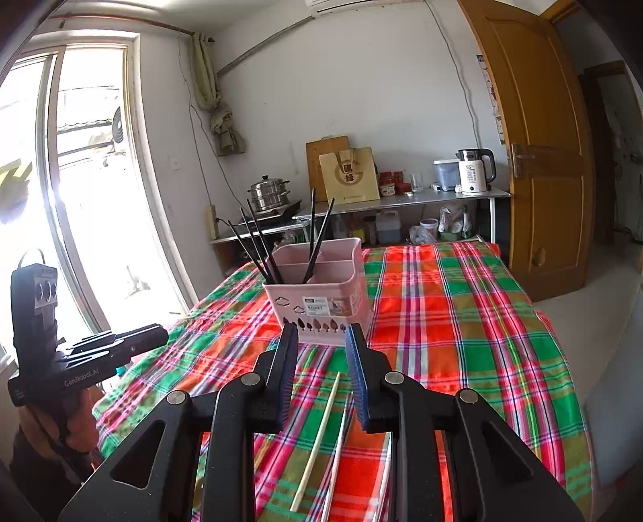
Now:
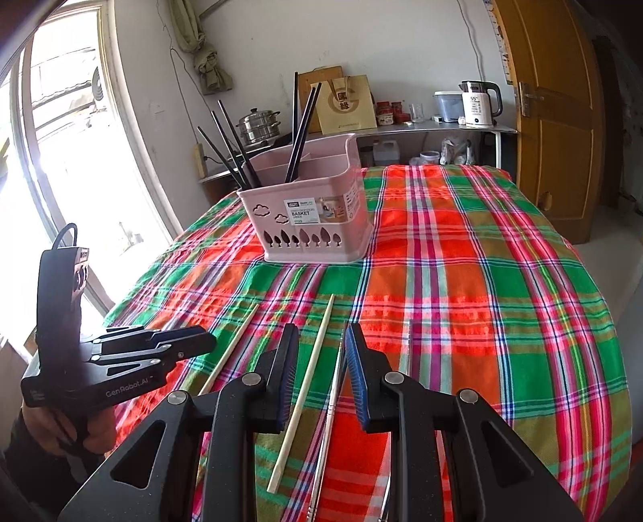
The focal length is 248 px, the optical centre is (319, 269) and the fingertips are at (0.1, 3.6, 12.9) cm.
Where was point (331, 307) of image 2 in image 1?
[338, 382]
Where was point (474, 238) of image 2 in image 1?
[455, 322]
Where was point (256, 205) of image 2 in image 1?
[278, 297]
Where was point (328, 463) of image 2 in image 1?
[335, 490]
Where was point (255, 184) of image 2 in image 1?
[277, 277]
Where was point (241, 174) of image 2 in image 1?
[264, 267]
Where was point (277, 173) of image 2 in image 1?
[295, 269]
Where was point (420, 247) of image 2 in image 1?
[410, 333]
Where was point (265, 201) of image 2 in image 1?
[286, 295]
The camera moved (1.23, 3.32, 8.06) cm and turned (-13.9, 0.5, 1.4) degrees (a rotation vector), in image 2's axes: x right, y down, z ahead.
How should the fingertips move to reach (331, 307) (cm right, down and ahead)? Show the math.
Same point in image 1: (338, 382)
Lens distortion: small
Corrected for the turn = (338, 382) rotated by (13.9, -0.5, -1.4) degrees = (336, 315)
Shift in y = 315 − 307 = 8 px, too small to triangulate
Depth by eye ≈ 24.8 cm
Right of the camera = (x − centre x) × depth ÷ focal length = (331 − 319) × 24.8 ÷ 248 = 1.2 cm
Down from the camera = (y − centre y) × depth ÷ focal length = (307 − 269) × 24.8 ÷ 248 = 3.8 cm
Offset = (right, down, depth) − fingertips = (1.2, 3.8, 24.8) − (0.1, 3.6, 12.9) = (1.1, 0.2, 11.9) cm
Would closing now pinch that exact spot? no
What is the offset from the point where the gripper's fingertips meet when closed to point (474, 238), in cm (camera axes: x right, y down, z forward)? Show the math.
Same point in image 1: (455, 322)
Lens distortion: too large to triangulate
Depth by eye ≈ 26.9 cm
Right of the camera ≈ 19.7 cm
Down from the camera ≈ -3.9 cm
Offset = (right, down, depth) − fingertips = (19.7, -3.9, 26.9) − (0.1, 3.6, 12.9) = (19.6, -7.5, 14.0) cm
Would closing now pinch that exact spot? no
